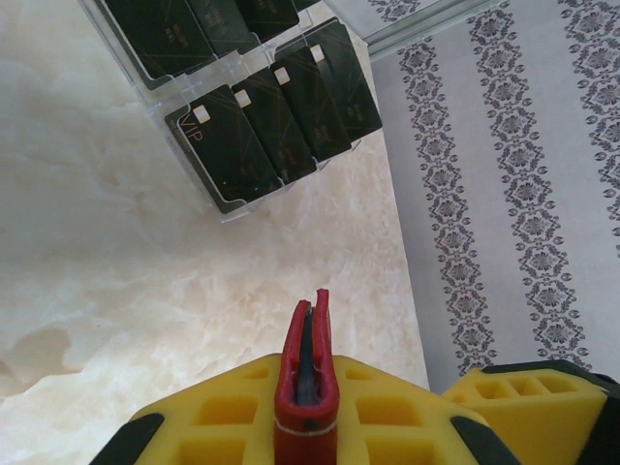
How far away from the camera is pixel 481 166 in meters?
0.68

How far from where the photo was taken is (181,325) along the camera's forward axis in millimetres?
259

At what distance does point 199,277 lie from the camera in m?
0.28

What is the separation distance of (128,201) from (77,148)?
4.1cm

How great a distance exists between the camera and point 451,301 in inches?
27.63

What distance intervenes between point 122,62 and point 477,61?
0.64 metres

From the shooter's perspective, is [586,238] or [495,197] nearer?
[586,238]

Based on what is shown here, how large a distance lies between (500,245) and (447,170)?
0.17m

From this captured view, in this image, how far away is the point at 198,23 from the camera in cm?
25.6

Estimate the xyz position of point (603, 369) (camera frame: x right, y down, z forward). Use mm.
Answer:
(458, 205, 577)

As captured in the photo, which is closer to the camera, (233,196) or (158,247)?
(158,247)

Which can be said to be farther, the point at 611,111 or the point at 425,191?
the point at 425,191

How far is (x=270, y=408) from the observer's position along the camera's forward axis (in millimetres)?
66

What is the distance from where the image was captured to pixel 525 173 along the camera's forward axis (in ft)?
2.10

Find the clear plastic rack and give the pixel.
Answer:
(228, 207)

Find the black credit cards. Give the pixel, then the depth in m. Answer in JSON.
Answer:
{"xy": [263, 127], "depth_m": 0.289}

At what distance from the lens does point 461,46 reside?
70.0 cm

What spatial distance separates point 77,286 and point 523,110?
70.4 cm

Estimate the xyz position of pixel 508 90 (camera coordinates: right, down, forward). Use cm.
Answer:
(35.5, -25.2, 65.6)
